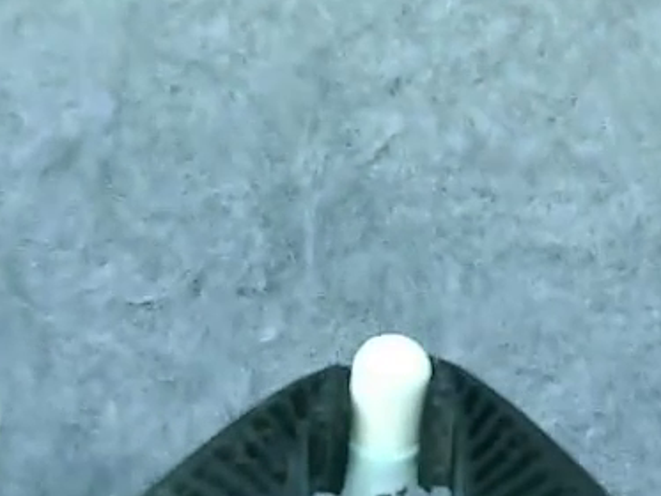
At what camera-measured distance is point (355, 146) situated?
0.185 metres

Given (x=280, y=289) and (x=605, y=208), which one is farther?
(x=280, y=289)

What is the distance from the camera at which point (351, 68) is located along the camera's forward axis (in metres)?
0.183

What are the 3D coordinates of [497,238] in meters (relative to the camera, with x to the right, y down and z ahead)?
(0.037, -0.002, 0.177)

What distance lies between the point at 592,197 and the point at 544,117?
20mm

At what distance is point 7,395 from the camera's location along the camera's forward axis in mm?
228

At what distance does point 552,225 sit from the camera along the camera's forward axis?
0.173m

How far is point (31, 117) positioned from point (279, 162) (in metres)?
0.067

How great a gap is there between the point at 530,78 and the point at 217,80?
0.074 metres

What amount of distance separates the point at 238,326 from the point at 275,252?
22 millimetres

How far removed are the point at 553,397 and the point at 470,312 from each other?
27mm

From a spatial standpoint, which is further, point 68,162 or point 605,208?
point 68,162

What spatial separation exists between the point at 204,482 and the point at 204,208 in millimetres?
107

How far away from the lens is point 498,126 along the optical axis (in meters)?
0.174

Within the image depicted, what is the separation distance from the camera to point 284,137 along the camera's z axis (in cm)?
19.1

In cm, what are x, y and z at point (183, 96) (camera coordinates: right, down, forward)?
(-3.5, -3.7, 19.8)

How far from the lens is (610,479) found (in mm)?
176

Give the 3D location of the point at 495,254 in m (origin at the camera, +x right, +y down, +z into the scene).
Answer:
(0.037, 0.001, 0.178)

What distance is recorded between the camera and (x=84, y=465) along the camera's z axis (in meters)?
0.224

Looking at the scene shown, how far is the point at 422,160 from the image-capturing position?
181 mm

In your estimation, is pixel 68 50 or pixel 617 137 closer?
pixel 617 137
